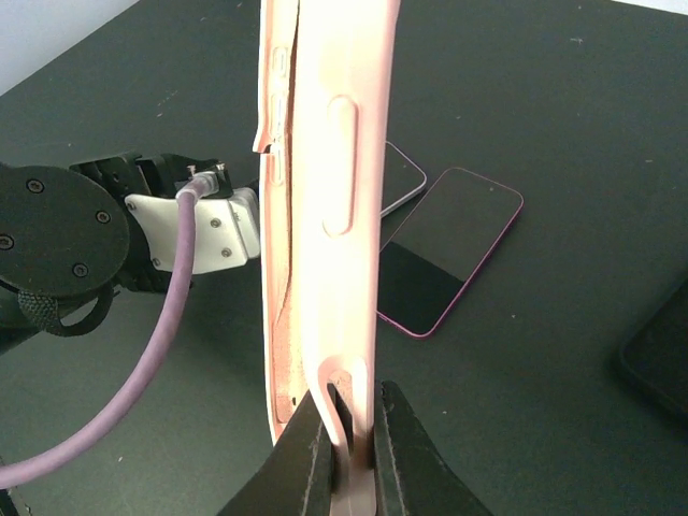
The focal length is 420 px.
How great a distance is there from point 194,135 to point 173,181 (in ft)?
0.691

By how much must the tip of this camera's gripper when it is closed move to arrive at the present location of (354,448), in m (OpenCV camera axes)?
(0.000, -0.001, -0.024)

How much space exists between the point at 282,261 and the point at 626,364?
0.803ft

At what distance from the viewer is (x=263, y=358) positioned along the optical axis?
31.3 cm

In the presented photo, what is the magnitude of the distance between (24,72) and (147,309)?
550mm

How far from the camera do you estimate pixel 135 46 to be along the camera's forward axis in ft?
1.928

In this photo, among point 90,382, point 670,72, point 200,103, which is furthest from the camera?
point 200,103

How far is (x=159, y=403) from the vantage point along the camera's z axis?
0.310m

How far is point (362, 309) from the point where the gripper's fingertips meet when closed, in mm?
39

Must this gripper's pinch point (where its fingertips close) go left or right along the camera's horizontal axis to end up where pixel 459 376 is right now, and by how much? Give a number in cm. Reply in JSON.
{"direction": "right", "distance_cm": 7.7}

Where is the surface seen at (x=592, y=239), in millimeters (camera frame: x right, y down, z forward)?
(189, -15, 312)

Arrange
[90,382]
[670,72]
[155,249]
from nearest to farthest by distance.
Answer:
1. [155,249]
2. [90,382]
3. [670,72]

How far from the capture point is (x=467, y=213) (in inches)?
13.20

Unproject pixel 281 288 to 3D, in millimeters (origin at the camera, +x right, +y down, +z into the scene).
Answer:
(-18, 9, 130)

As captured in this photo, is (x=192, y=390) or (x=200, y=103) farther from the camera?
(x=200, y=103)

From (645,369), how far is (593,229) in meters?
0.108

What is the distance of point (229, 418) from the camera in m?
0.295

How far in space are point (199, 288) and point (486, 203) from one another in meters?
0.247

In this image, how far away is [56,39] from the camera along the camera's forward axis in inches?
25.81

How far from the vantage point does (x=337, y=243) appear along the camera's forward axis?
6.3 centimetres

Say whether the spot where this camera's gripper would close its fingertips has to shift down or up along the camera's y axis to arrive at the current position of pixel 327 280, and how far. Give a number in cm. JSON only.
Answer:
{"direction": "up", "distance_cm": 3.0}

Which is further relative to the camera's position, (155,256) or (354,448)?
(155,256)

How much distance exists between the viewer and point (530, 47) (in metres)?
0.433

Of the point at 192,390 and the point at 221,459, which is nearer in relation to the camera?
the point at 221,459

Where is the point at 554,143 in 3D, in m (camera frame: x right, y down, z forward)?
(0.187, -0.101, 0.364)

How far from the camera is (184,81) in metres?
0.520

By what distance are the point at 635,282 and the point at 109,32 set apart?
0.740 m
